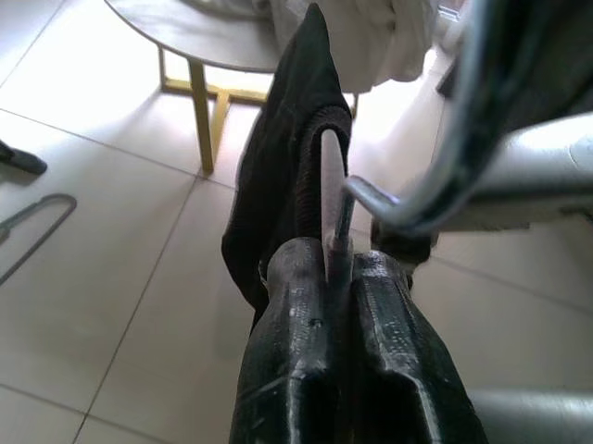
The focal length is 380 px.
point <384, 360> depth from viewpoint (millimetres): 59
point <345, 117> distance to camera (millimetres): 145
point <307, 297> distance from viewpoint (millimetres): 71
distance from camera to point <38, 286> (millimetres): 797
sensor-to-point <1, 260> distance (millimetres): 799
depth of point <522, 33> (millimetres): 72
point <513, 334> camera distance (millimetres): 865
